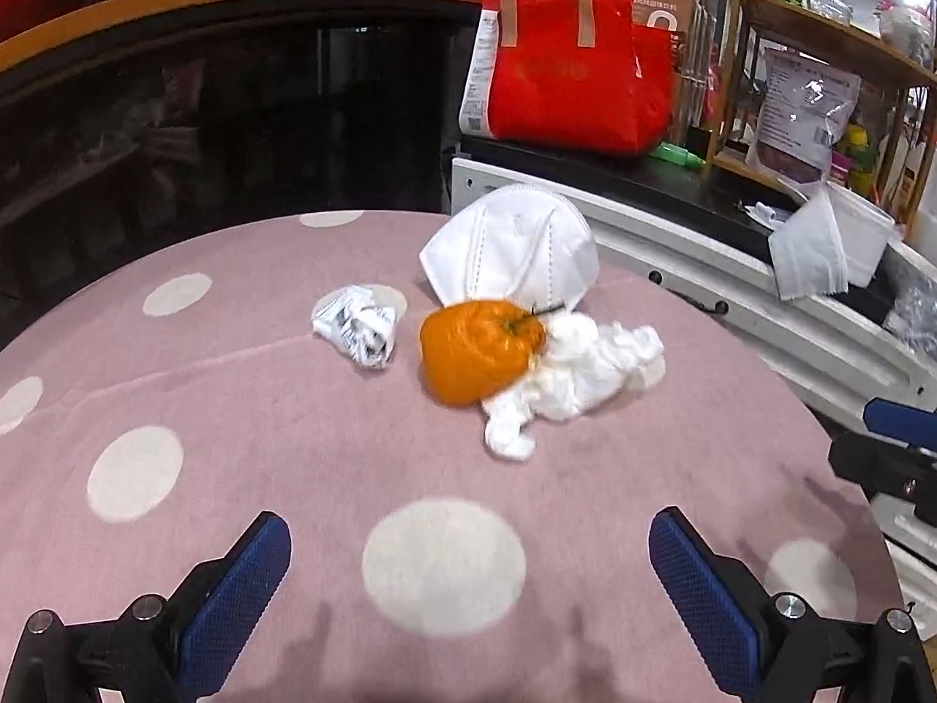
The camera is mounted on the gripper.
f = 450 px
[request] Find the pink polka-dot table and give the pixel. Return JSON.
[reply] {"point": [235, 423]}
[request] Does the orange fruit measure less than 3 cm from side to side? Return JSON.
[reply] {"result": false}
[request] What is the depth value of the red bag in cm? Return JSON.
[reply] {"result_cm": 47.3}
